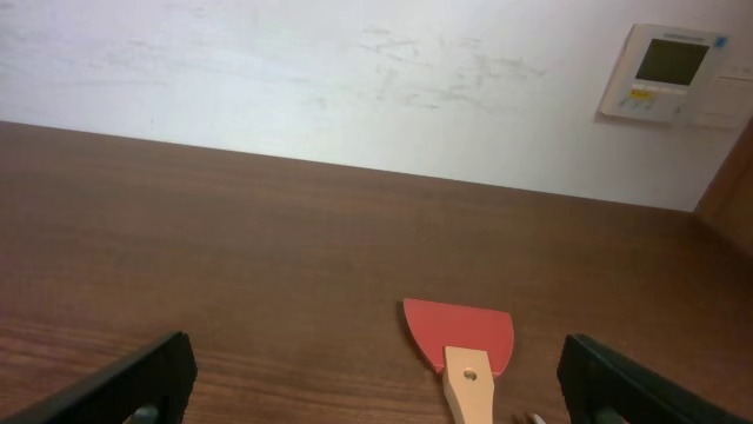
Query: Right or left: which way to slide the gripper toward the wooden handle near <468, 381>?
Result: Right.
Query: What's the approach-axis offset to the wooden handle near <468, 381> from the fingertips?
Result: 0.130 metres.
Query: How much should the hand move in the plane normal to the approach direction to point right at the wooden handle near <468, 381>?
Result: Right 0.069 metres / down 0.157 metres.
